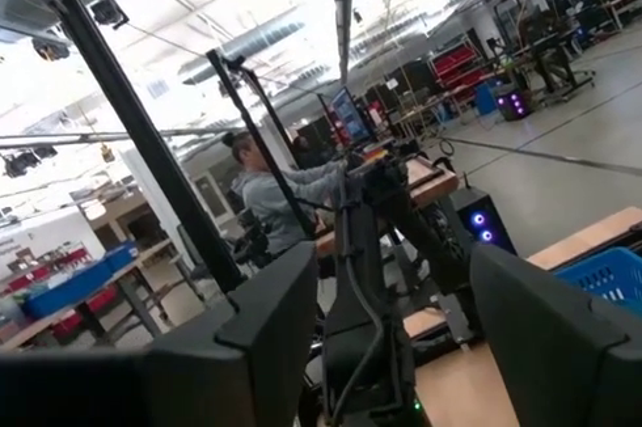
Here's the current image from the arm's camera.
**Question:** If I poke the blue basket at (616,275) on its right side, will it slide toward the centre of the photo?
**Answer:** yes

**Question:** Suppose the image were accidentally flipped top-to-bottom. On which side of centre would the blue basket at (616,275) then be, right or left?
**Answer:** right

